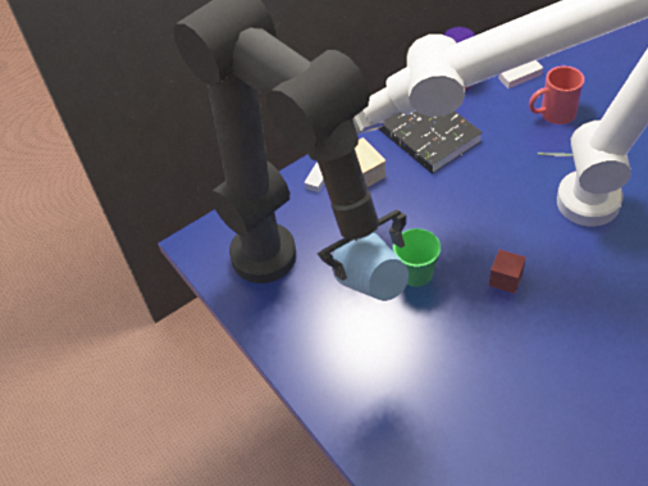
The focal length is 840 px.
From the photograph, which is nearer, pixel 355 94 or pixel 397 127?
pixel 355 94

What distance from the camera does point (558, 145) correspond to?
1655mm

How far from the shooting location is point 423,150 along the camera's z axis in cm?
164.1

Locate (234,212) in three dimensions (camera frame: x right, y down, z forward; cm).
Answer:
(-14.4, -5.0, 136.0)

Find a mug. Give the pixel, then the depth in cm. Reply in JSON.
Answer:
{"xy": [558, 100], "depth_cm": 164.2}

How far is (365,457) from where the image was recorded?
4.238 feet

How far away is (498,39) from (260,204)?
1.473 ft

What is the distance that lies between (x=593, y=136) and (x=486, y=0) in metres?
1.000

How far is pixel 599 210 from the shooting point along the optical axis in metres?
1.504

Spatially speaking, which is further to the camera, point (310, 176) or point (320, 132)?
point (310, 176)

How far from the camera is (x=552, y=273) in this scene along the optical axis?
4.828ft

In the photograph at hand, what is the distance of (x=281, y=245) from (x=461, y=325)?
35.1 centimetres

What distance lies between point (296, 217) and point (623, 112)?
0.606m

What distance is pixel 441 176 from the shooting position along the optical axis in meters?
1.631

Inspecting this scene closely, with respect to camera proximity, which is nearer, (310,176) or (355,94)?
(355,94)

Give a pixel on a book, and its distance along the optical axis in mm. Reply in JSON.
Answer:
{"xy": [432, 137], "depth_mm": 1660}

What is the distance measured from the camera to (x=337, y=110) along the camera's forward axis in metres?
1.062

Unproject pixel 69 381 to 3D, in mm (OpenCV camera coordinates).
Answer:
(-674, 366, 2211)

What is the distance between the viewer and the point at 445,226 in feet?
5.103

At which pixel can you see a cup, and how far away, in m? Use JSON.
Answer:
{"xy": [372, 268], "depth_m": 1.170}
